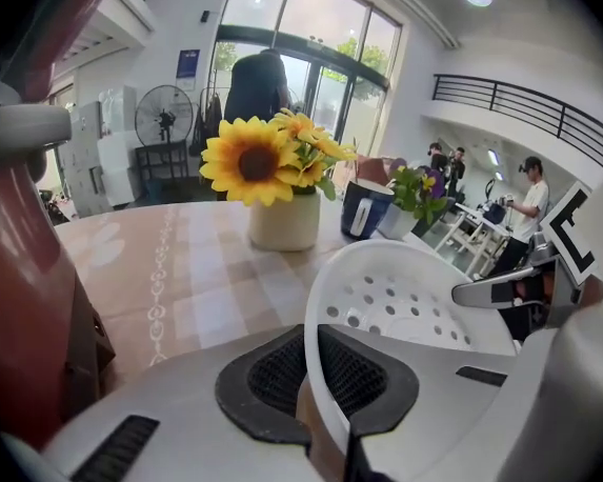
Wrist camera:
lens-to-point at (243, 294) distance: 15.1 cm
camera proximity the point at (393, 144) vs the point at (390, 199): the point at (390, 199)
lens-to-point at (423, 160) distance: 380.9 cm
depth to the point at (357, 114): 284.2 cm
